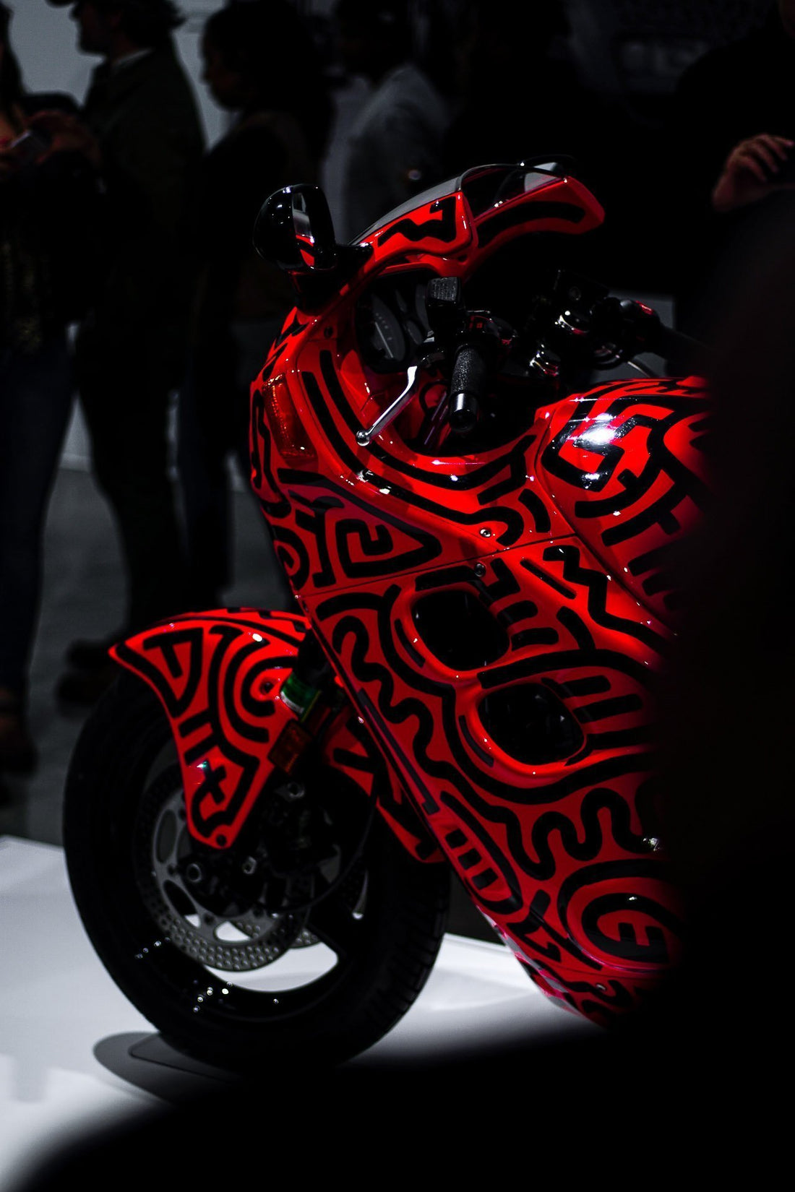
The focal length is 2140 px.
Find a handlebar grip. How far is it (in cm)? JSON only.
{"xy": [466, 388], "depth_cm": 247.7}
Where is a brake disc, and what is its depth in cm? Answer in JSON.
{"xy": [187, 902], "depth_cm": 314.6}
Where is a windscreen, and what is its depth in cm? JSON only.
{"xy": [475, 190], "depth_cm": 263.1}
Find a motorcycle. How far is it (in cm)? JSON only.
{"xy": [414, 649], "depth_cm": 271.9}
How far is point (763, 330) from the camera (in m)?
1.977
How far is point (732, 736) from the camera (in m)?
1.930
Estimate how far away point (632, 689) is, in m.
2.535
